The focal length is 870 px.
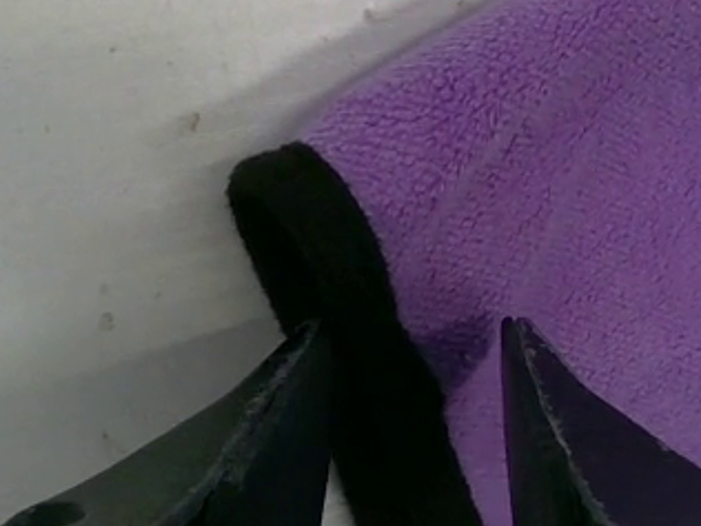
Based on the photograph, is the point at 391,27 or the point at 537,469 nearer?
the point at 537,469

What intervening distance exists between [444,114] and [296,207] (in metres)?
0.031

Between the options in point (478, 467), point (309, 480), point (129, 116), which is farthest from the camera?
point (478, 467)

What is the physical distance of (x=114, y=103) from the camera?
144mm

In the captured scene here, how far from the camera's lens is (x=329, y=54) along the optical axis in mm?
152

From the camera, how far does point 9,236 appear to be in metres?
0.145

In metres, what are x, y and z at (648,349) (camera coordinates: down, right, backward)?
(0.019, 0.064, -0.180)

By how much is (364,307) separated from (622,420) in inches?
2.30

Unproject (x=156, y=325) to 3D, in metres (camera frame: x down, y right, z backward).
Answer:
(0.010, -0.033, -0.155)

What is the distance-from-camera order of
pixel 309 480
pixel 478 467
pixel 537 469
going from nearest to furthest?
pixel 537 469 < pixel 309 480 < pixel 478 467

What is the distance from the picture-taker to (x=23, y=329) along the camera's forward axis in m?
0.149

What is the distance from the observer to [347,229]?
0.470 feet

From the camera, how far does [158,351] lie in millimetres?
157

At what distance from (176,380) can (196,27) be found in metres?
0.061

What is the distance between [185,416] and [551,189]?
0.078m

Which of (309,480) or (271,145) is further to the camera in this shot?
(271,145)

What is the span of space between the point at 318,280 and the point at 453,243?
28 mm

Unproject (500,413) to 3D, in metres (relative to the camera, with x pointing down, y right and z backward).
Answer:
(0.030, 0.030, -0.171)

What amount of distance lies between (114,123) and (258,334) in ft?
0.147

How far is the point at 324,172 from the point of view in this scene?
14.4 centimetres

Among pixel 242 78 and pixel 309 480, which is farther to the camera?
pixel 242 78

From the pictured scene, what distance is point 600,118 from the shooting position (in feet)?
0.527

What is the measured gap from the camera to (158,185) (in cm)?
14.9
